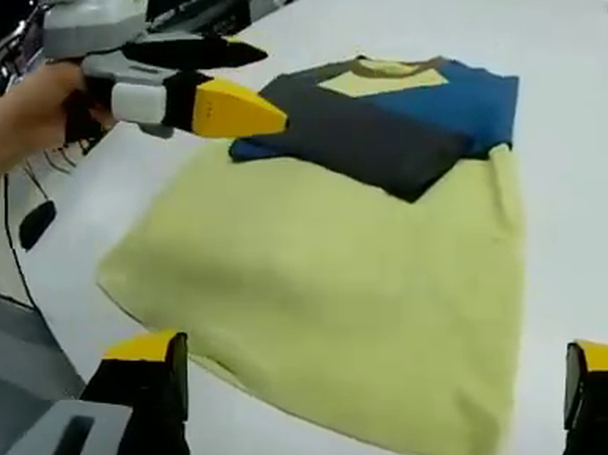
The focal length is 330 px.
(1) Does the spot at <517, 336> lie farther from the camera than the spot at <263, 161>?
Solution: No.
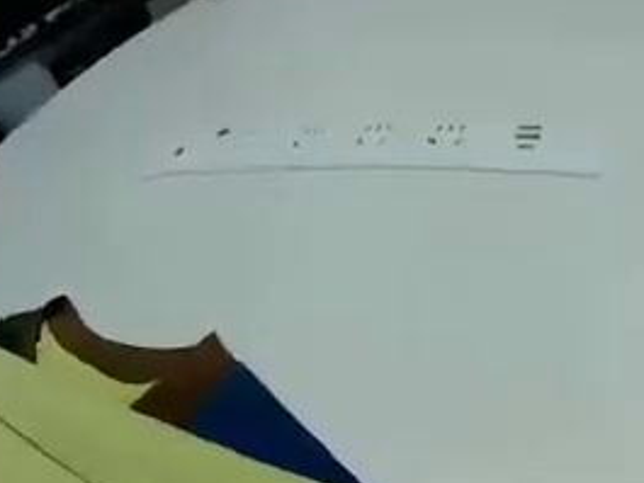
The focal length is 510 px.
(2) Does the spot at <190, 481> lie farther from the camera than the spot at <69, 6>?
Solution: No.
